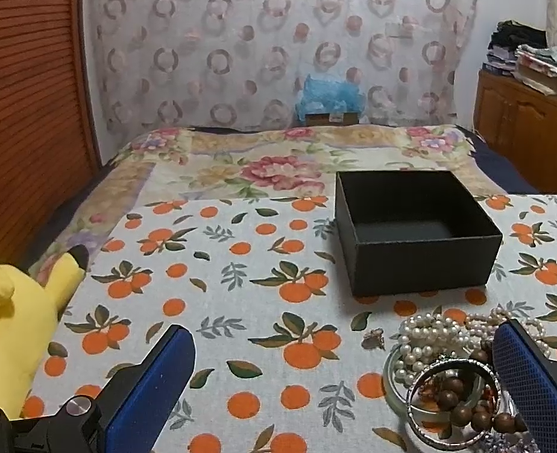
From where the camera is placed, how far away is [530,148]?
1.601 metres

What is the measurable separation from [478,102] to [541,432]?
252.2 centimetres

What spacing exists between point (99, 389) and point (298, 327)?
6.50 inches

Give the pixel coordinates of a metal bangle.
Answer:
(445, 405)

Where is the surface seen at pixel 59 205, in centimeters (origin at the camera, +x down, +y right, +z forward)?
(-6.2, -70.1, 103.0)

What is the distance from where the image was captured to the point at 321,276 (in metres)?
0.330

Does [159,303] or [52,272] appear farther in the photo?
[52,272]

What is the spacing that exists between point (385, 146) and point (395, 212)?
3.550 ft

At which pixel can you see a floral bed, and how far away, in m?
[297, 155], 1.349 m

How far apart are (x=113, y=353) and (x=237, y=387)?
0.108 metres

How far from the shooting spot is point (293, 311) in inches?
11.70

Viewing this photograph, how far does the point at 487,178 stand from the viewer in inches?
45.02

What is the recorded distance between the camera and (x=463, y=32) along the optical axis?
184.8 centimetres

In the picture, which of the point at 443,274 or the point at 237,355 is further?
the point at 443,274

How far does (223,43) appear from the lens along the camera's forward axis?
1.946 m

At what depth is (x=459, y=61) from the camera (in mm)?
1986

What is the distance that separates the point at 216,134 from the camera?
4.925 ft

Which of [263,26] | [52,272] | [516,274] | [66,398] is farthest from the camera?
[263,26]

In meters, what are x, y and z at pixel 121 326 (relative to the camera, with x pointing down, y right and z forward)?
(0.084, -0.137, 0.289)
